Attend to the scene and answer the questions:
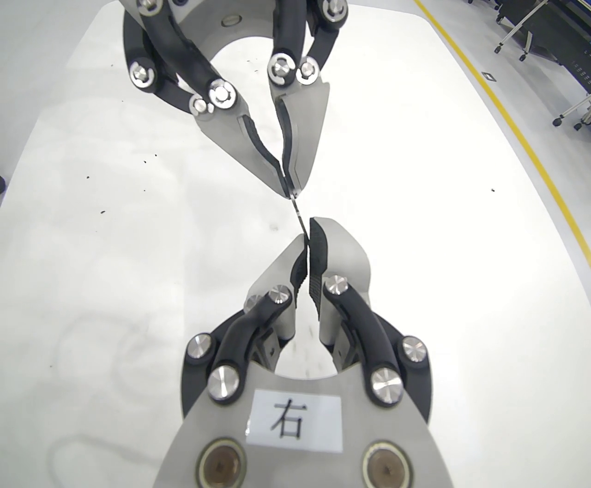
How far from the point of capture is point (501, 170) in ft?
0.840

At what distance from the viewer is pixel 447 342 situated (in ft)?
0.569

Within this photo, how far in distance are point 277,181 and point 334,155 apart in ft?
0.537

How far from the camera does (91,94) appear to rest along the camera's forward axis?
24.5cm

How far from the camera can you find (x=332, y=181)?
0.736 ft

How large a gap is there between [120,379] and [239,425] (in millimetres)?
159

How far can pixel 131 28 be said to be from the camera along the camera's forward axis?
2.79 inches

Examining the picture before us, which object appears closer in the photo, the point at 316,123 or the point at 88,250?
the point at 316,123

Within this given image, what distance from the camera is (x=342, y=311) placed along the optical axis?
69 mm

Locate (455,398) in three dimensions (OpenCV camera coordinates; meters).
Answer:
(0.124, 0.130, 0.158)

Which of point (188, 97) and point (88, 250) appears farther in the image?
point (88, 250)

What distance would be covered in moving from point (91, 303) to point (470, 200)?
14.64 inches

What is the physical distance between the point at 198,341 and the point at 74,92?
36.5cm

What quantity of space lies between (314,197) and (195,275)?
128 millimetres

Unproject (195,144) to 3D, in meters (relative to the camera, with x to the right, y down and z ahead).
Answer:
(-0.106, -0.092, 0.228)

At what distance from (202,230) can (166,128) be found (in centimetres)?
13.3

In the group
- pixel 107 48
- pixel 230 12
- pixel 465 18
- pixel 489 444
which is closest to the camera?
pixel 230 12

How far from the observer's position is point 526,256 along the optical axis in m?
0.213

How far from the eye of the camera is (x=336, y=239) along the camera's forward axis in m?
0.089

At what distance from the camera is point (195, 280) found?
0.576 feet

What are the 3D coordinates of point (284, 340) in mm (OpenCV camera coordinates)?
(-5, 44, 88)

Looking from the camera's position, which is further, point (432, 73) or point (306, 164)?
point (432, 73)

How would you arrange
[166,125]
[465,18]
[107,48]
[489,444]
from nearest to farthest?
[489,444] → [166,125] → [107,48] → [465,18]
